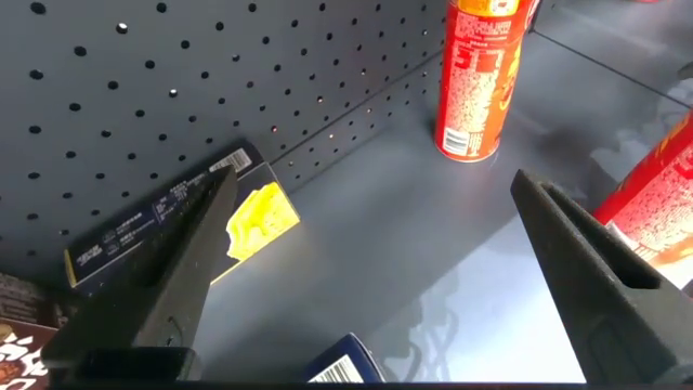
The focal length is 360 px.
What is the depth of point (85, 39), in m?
0.191
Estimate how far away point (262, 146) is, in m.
0.316
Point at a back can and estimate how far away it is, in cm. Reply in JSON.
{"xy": [476, 88], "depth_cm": 28.2}
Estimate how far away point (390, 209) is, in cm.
35.2
